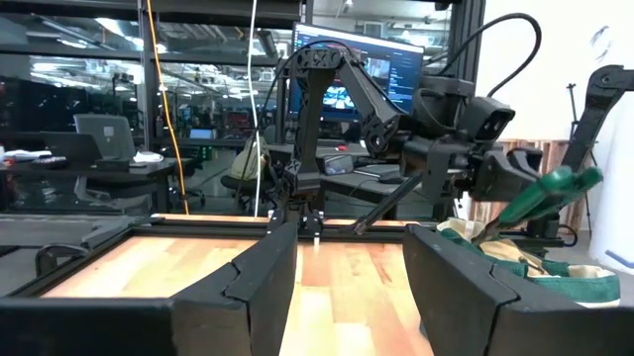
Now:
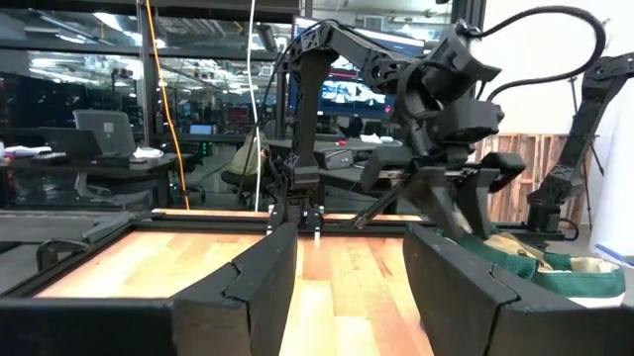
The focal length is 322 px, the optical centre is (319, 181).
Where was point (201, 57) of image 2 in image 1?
[202, 62]
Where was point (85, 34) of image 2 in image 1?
[87, 39]
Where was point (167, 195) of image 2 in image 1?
[167, 199]
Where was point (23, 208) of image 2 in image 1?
[22, 212]
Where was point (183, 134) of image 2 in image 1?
[183, 139]
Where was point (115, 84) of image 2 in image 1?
[116, 88]
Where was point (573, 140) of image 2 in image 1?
[575, 147]
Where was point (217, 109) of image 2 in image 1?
[217, 113]
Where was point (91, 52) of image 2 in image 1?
[92, 57]
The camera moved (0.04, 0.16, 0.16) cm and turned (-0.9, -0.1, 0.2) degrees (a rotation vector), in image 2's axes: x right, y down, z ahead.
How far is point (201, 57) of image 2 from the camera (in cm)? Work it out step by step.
Same point in image 1: (202, 62)
Lens distortion: small
Without the rotation = (202, 62) rotated by (0.9, 0.1, -0.2) degrees = (202, 57)
Shift in x = 202 - 201 = 1 px, too small to triangulate
Depth by eye ≈ 343.7 cm
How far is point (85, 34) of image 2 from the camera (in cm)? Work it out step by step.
Same point in image 1: (87, 39)
Lens distortion: small
Without the rotation = (87, 39) rotated by (0.9, 0.1, -0.2) degrees = (86, 34)
Shift in x = 86 - 85 = 1 px, too small to triangulate
Depth by eye ≈ 333.5 cm
